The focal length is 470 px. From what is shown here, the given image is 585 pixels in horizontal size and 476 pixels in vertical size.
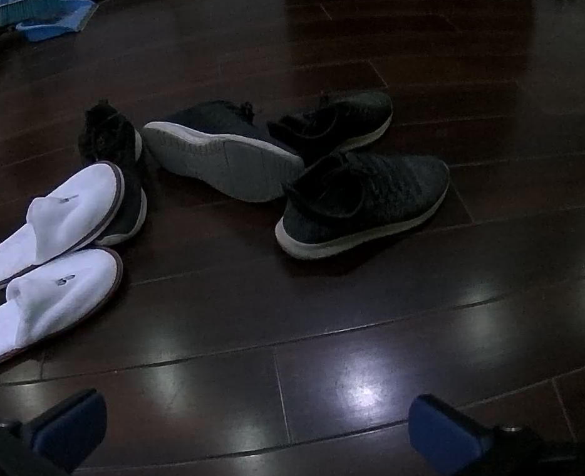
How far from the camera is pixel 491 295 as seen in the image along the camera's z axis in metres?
0.53

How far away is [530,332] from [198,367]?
389 mm

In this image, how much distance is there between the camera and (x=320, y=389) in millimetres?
468

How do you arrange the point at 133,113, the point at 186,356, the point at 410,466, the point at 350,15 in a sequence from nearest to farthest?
the point at 410,466, the point at 186,356, the point at 133,113, the point at 350,15

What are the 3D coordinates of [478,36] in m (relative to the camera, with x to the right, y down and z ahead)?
(0.452, -0.493, 0.988)

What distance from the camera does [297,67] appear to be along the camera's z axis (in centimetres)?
90.2

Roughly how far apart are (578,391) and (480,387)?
12.7 cm

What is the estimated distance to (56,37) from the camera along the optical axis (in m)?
1.20

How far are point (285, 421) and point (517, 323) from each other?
29.5 centimetres

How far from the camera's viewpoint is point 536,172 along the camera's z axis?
66.9 cm

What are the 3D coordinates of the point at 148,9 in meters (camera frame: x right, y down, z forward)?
(-0.417, -0.702, 1.238)

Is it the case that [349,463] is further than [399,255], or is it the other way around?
[399,255]

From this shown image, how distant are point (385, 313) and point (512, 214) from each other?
0.851 feet

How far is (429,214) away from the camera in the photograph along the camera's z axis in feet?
1.98

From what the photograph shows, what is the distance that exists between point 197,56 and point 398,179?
0.62 m

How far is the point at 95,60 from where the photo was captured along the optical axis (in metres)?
1.03

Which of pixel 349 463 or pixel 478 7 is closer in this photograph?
pixel 349 463

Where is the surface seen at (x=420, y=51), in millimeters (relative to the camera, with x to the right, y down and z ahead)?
(282, -411, 934)

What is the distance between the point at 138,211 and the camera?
624mm

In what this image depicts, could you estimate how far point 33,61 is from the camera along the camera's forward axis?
1.11 metres

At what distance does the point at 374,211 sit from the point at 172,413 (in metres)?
0.33

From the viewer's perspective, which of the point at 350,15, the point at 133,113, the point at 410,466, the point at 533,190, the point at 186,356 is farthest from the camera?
the point at 350,15
